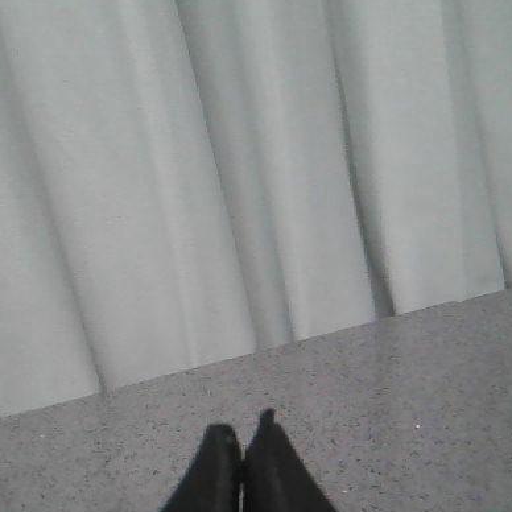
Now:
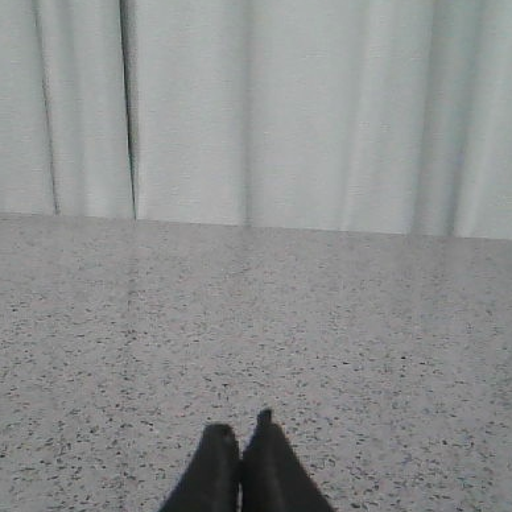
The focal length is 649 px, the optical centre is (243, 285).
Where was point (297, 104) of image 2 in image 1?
[118, 267]
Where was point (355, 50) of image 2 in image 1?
[156, 213]
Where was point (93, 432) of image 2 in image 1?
out of view
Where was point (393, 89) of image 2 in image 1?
[201, 236]
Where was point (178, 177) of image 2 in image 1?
[20, 369]
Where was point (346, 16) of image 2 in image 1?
[138, 185]
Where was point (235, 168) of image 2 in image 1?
[75, 342]
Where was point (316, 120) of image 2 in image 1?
[139, 277]
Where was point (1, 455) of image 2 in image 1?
out of view
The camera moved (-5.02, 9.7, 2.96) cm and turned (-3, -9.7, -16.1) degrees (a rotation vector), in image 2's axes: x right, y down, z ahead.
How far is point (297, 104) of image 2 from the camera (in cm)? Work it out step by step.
In image 1: (118, 267)
Lens distortion: small
Without the rotation = (118, 267) rotated by (3, 9.7, 16.1) degrees = (242, 216)
Disparity in y = 216 - 104 = 112 px
Pixels from centre = 216 - 285 = -69 px
Depth = (focal length * move down - pixels from centre * move ahead) / disparity = (649 * 9.7 - (-69) * 2.96) / 112 = (6295.3 - (-204.24)) / 112 = 6499.54 / 112 = 58.0 cm
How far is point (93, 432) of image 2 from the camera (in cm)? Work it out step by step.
In image 1: out of view, so can't triangulate
Depth by eye: about 28.9 cm
